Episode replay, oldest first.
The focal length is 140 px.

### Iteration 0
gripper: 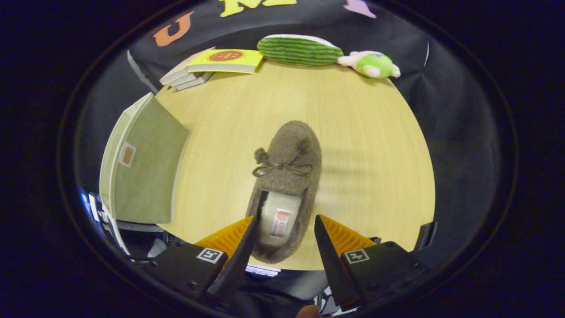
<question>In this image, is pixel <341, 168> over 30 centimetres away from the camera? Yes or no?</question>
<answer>no</answer>
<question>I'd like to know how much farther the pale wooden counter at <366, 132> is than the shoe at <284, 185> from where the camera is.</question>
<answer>about 11.2 centimetres</answer>
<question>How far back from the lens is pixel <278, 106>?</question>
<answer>about 31.7 centimetres</answer>

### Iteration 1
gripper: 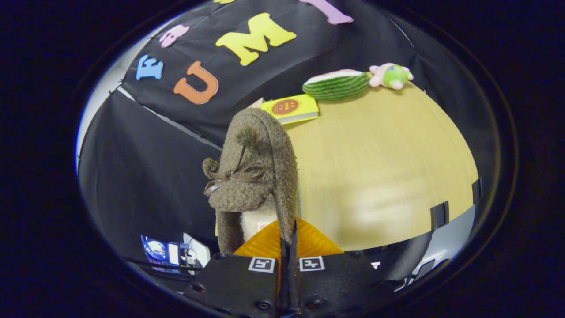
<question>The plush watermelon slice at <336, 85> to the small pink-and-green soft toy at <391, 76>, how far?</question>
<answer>about 23.3 centimetres</answer>
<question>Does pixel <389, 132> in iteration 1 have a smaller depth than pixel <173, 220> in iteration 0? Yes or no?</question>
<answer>no</answer>
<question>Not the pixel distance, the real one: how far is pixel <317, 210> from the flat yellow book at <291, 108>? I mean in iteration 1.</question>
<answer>about 49.2 centimetres</answer>
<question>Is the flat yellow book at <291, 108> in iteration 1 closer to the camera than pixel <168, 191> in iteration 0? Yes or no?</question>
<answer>no</answer>
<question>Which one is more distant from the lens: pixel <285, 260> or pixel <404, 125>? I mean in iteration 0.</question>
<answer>pixel <404, 125></answer>
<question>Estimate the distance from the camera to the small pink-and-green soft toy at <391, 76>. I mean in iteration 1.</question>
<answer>about 31.9 centimetres</answer>
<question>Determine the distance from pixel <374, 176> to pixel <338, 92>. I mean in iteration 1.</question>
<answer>about 38.7 centimetres</answer>
